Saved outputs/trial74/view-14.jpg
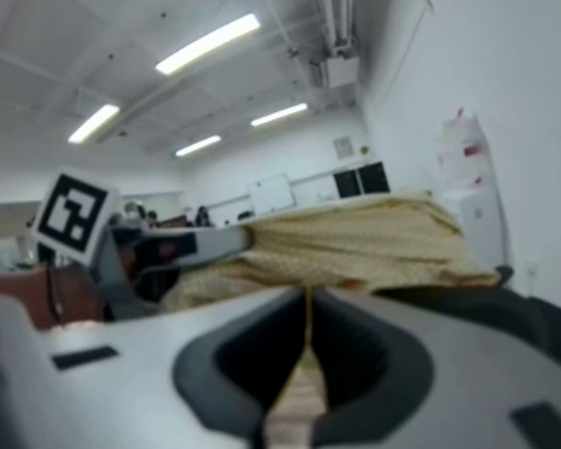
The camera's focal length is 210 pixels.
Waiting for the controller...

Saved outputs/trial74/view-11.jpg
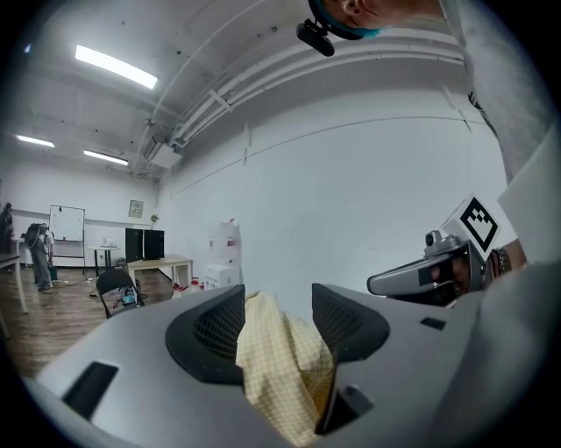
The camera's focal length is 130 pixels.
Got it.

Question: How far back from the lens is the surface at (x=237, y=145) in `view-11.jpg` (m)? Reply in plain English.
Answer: The z-distance from the camera to the surface at (x=237, y=145) in `view-11.jpg` is 1.66 m.

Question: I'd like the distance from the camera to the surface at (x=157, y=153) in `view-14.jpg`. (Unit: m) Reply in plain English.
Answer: The camera's distance to the surface at (x=157, y=153) in `view-14.jpg` comes out to 5.22 m.

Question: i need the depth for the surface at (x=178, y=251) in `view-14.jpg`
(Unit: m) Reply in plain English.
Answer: Relative to the camera, the surface at (x=178, y=251) in `view-14.jpg` sits at a depth of 0.18 m.

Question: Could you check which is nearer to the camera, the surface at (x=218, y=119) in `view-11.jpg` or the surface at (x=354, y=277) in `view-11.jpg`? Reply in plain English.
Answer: Comparing the surface at (x=218, y=119) in `view-11.jpg` with the surface at (x=354, y=277) in `view-11.jpg`, the nearer to the camera is the surface at (x=354, y=277) in `view-11.jpg`.

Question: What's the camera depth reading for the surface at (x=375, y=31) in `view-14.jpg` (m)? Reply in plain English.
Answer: The camera sees the surface at (x=375, y=31) in `view-14.jpg` at a depth of 1.80 m.

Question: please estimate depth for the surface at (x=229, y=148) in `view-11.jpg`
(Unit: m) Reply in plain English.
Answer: The depth of the surface at (x=229, y=148) in `view-11.jpg` is 1.74 m.

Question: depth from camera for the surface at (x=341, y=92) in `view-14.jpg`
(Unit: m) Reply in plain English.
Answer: The camera is separated from the surface at (x=341, y=92) in `view-14.jpg` by 4.18 m.

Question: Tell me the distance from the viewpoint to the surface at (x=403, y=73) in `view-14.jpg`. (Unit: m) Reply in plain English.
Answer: By my estimate, the surface at (x=403, y=73) in `view-14.jpg` is 1.61 m from the camera.

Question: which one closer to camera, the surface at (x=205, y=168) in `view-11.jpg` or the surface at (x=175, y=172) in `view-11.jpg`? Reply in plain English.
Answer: The nearer to the camera, of the surface at (x=205, y=168) in `view-11.jpg` and the surface at (x=175, y=172) in `view-11.jpg`, is the surface at (x=205, y=168) in `view-11.jpg`.

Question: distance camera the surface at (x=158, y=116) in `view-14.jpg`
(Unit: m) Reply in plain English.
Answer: The camera is separated from the surface at (x=158, y=116) in `view-14.jpg` by 3.99 m.

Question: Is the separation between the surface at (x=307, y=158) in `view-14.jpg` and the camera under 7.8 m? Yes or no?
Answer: yes

